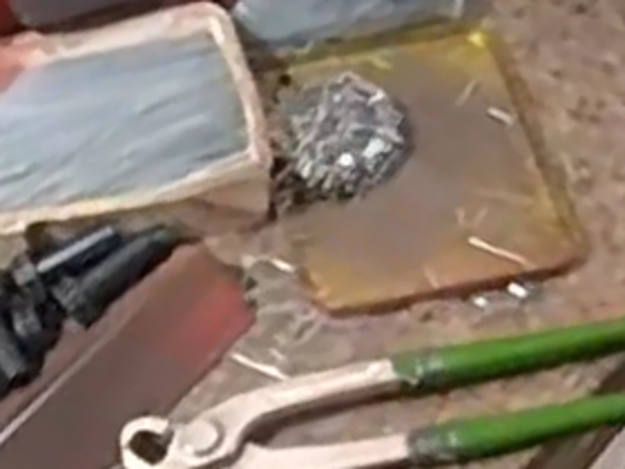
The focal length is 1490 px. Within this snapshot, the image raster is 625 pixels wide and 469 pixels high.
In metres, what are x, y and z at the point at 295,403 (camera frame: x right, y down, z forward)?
(-0.006, 0.056, 0.502)

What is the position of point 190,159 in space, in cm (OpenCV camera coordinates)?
(-4.5, -2.8, 55.2)

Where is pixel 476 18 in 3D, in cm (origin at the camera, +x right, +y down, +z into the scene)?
(6.8, -8.9, 61.4)

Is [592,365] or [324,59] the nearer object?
[592,365]

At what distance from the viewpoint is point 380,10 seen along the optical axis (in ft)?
1.93

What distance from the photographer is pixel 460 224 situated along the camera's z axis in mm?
555

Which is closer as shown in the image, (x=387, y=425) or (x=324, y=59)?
(x=387, y=425)

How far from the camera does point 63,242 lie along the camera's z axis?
0.52m

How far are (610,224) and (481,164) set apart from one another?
53mm

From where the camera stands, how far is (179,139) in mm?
558

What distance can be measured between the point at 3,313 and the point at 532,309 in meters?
0.19

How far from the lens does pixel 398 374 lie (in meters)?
0.51

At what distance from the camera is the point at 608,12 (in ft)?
2.02

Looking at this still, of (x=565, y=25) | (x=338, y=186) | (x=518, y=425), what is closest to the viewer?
(x=518, y=425)

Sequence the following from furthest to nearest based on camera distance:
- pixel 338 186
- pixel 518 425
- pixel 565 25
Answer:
pixel 565 25, pixel 338 186, pixel 518 425

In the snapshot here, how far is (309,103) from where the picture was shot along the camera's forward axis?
22.56 inches

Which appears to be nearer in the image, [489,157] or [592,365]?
[592,365]

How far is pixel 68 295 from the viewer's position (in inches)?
20.07

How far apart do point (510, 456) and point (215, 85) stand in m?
0.18

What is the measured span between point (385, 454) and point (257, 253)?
94mm

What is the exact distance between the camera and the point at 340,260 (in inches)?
21.46

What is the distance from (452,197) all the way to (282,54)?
9.1 cm

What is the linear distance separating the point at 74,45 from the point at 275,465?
184 mm
